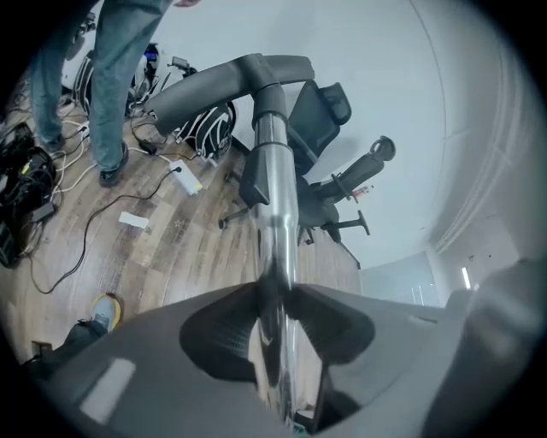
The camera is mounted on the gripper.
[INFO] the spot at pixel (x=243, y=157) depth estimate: 125.3 centimeters
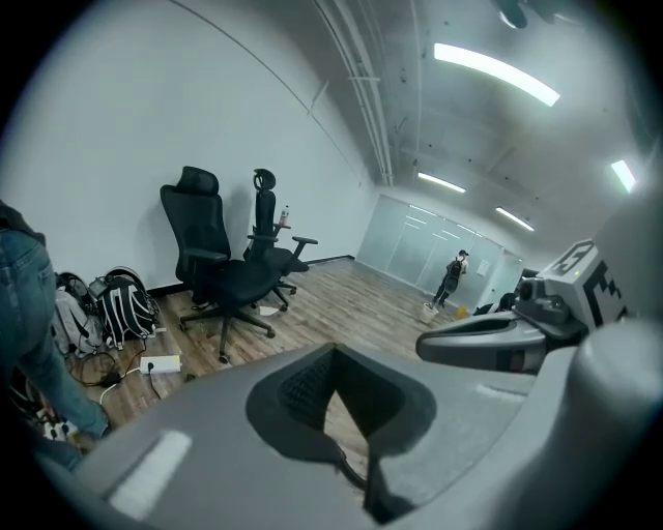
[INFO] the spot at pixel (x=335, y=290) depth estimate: 243.1 centimeters
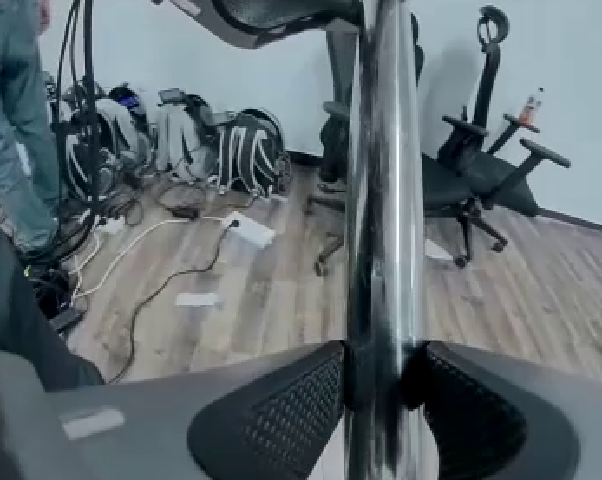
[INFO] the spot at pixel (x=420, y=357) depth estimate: 9.1 centimeters
